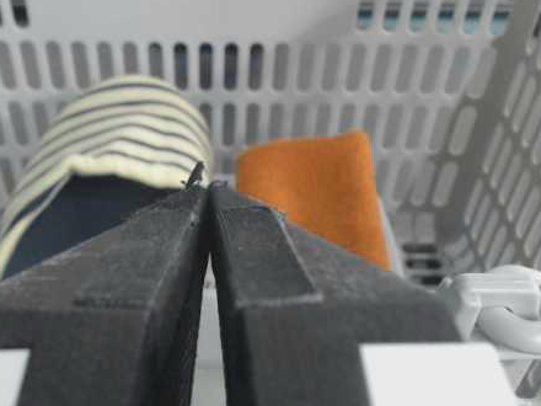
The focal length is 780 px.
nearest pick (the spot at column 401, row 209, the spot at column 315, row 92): spot at column 315, row 92
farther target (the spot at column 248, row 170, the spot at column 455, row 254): spot at column 455, row 254
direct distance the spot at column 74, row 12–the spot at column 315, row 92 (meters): 0.15
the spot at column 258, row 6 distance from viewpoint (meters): 0.42
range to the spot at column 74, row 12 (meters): 0.41
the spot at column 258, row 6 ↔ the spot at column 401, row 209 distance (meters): 0.19
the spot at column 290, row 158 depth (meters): 0.44
